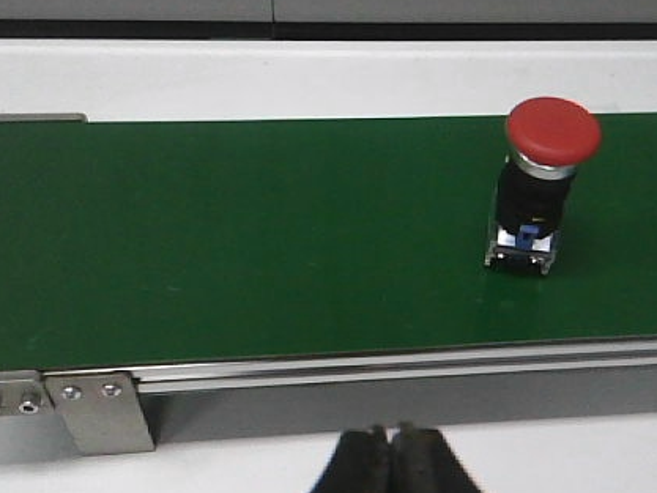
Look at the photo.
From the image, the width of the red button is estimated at 1.4 inches.
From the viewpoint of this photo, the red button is 11.8 inches away.
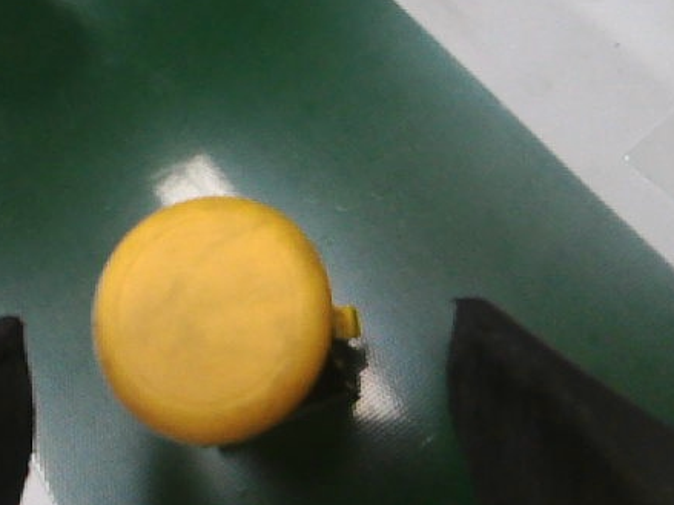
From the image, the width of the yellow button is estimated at 1.5 inches.
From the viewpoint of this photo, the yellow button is 4.7 inches away.
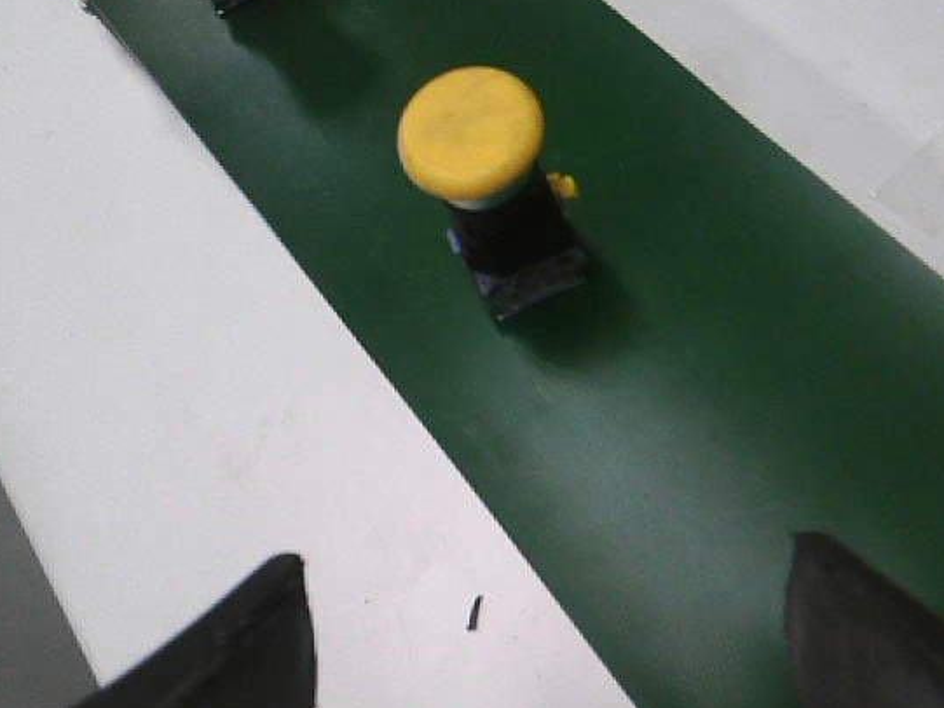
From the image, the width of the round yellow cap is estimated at 1.2 inches.
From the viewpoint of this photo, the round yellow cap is 7.2 inches away.
